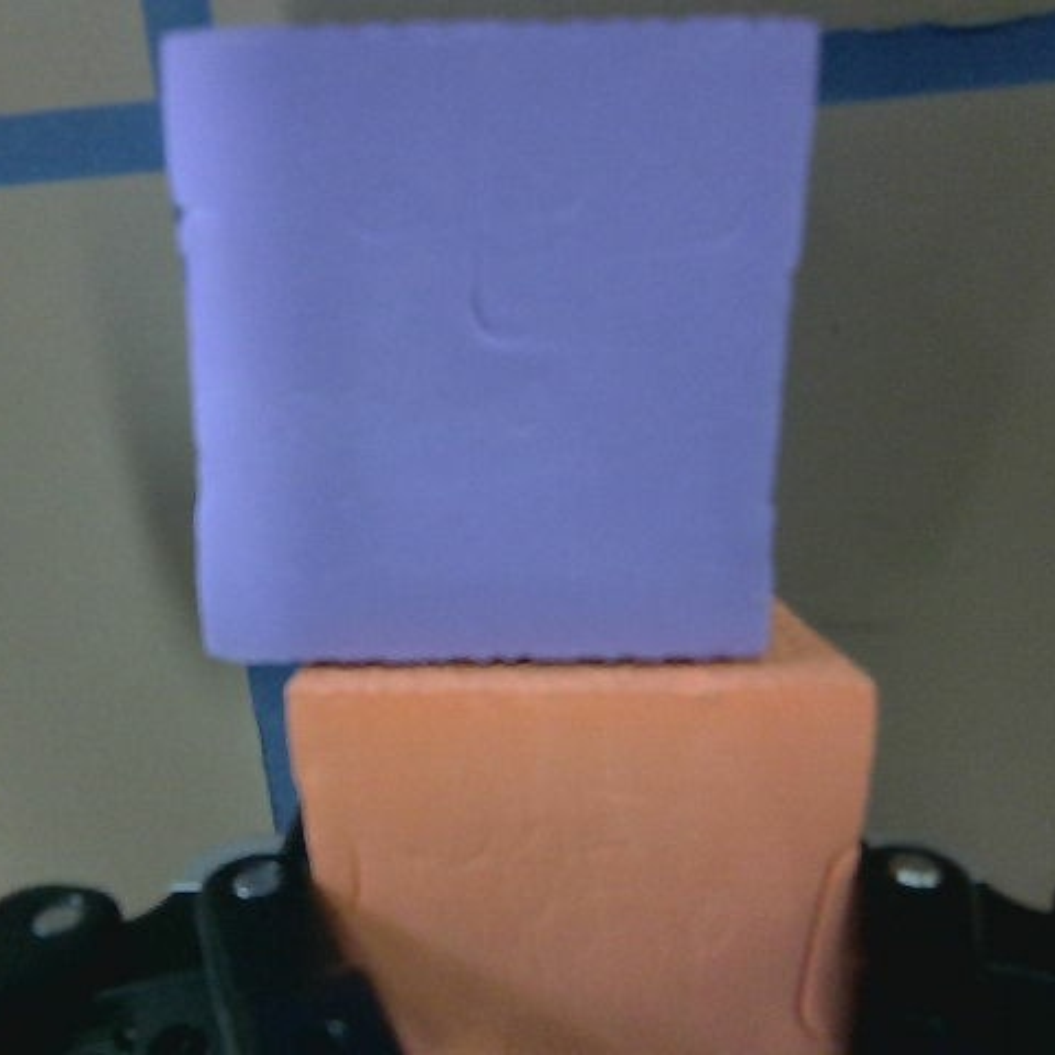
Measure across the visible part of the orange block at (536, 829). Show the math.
True size ≈ 5.6 cm
Endpoints: (306, 829), (862, 829)
Apparent size = 862 − 306 = 556 px
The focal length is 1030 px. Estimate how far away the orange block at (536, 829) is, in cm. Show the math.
Depth = focal length × true size ÷ apparent size = 1030 × 5.6 ÷ 556 = 10.4 cm
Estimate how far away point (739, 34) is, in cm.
8.8
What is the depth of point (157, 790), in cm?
18.1
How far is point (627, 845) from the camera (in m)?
0.104
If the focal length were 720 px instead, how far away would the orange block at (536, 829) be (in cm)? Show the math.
Depth = focal length × true size ÷ apparent size = 720 × 5.6 ÷ 556 = 7.3 cm
